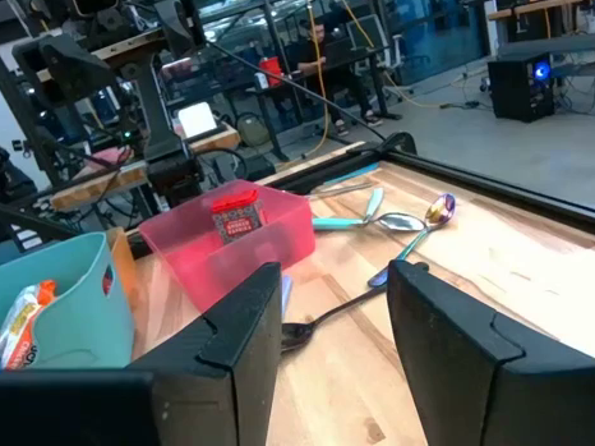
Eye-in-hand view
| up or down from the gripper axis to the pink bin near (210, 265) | down |
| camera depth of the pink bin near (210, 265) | 18.1 inches |
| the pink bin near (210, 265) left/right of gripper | left |
